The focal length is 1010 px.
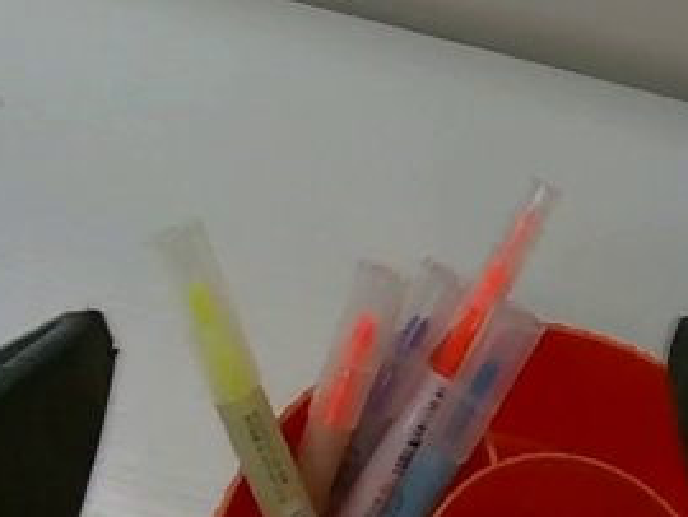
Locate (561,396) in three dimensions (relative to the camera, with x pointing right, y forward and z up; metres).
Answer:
(0.058, 0.267, -0.036)

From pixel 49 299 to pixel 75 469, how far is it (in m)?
0.222

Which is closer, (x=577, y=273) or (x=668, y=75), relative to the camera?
(x=577, y=273)

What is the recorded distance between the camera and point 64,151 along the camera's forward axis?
0.382 meters

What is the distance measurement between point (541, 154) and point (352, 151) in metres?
0.076

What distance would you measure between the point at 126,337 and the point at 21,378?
0.230 m

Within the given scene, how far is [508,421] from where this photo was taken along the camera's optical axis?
27.1 cm

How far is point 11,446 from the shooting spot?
4.54 inches

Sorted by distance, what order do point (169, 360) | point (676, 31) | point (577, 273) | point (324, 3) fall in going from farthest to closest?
point (324, 3) > point (676, 31) > point (577, 273) > point (169, 360)

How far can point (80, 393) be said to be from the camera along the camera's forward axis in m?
0.140

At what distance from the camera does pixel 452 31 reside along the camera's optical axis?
432 mm

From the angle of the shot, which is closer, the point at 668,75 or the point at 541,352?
the point at 541,352

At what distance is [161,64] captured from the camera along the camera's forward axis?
0.407 m

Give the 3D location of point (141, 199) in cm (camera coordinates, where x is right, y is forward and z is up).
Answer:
(-7.5, 37.4, 2.2)

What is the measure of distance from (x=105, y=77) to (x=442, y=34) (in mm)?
145

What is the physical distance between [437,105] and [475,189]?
43 mm

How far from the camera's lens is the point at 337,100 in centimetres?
40.6

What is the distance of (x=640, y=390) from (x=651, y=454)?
1.8 centimetres

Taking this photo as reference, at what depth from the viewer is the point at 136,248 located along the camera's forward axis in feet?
1.192

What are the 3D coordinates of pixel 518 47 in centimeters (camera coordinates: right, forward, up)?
(7.6, 43.0, 9.2)

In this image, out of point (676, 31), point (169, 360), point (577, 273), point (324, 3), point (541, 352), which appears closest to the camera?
point (541, 352)

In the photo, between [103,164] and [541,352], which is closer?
[541,352]

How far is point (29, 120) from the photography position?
38.7cm
